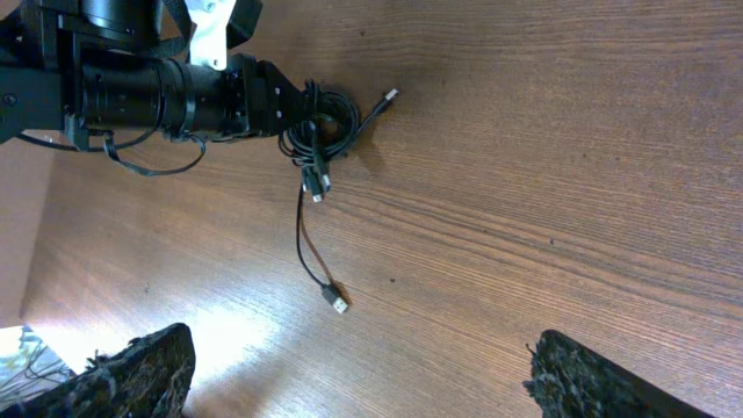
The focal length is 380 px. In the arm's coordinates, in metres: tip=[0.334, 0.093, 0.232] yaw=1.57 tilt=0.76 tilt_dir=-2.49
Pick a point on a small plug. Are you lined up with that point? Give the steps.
Small plug: pixel (331, 292)
Spot straight below the gripper: (520, 293)
Gap right in the image: about -0.182 m
Gap up in the image: about -0.006 m
Image right, in the arm's axes = (cos(yaw), sin(yaw)) = (cos(1.57), sin(1.57)) = (0.001, 1.000)
Image up, in the arm's axes = (-sin(yaw), cos(yaw)) = (-1.000, 0.001)
Move = gap right * image right + gap up * image up = -0.182 * (0.001, 1.000) + (-0.006) * (-1.000, 0.001) = (0.006, -0.182) m
Goal = tip + move = (0.334, 0.093) + (0.006, -0.182) = (0.340, -0.089) m
Distance to move = sqrt(0.006^2 + (-0.182)^2) = 0.182 m
Lined up (within 0.02 m)? 0.182 >= 0.02, so no
